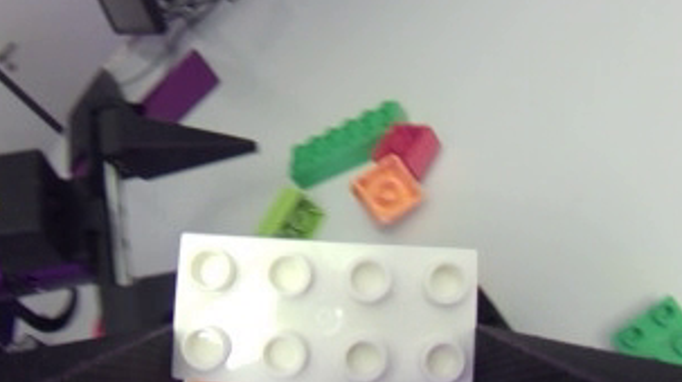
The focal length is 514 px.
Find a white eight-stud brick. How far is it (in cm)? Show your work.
Location: (327, 306)
Edge pixels: (176, 309), (474, 325)
Apparent size = sqrt((474 - 176)**2 + (325 - 309)**2) = 298 px
Actual size ~ 6.8 cm
Distance = focal length * actual size / apparent size = 514 * 6.8 / 298 = 11.7 cm
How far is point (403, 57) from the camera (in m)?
0.43
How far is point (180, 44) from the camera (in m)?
0.96
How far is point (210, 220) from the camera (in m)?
0.46
